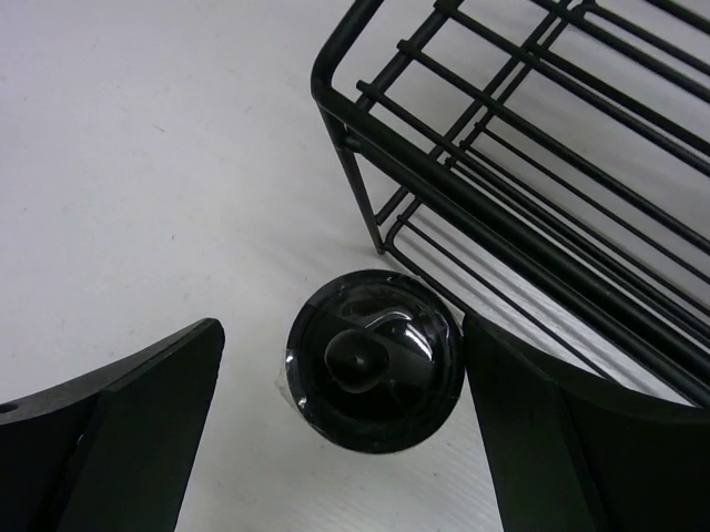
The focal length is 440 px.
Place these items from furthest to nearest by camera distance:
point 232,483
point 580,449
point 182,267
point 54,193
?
point 54,193 → point 182,267 → point 232,483 → point 580,449

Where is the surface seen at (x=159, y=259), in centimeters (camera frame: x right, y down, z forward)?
(-13.0, -0.6, 28.6)

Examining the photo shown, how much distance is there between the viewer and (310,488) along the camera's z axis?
245mm

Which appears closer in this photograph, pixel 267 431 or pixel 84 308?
pixel 267 431

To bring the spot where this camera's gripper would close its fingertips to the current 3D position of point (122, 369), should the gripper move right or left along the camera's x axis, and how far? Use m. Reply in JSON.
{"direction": "left", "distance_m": 0.047}

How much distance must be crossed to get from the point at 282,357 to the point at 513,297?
0.14 m

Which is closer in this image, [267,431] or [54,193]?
[267,431]

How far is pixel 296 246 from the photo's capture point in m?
0.27

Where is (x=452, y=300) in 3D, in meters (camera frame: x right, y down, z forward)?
(0.054, 0.018, 0.250)

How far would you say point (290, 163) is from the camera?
0.28 metres

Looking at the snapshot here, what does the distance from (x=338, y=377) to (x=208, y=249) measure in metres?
0.17

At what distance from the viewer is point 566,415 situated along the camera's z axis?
0.250 feet

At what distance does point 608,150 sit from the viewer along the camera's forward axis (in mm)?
254

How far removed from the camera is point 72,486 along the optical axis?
72 millimetres

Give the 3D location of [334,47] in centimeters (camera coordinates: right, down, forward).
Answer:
(-0.5, -5.1, 9.9)

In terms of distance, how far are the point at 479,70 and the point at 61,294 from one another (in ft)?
1.02

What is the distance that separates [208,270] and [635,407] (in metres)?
0.25

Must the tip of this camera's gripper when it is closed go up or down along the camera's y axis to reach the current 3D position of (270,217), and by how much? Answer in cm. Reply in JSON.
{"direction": "up", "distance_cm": 5.2}

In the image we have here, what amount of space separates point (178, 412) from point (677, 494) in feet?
0.34

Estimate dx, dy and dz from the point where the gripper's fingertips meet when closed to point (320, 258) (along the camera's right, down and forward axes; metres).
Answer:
(-0.018, -0.026, 0.120)

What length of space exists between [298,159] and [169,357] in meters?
0.20

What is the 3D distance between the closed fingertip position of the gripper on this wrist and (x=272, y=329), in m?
0.13

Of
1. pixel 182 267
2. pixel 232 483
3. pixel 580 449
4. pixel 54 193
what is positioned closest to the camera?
pixel 580 449

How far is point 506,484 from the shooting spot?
10.8 cm

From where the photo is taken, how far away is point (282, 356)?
0.858 ft

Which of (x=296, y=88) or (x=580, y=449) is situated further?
(x=296, y=88)

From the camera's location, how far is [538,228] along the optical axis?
0.825ft
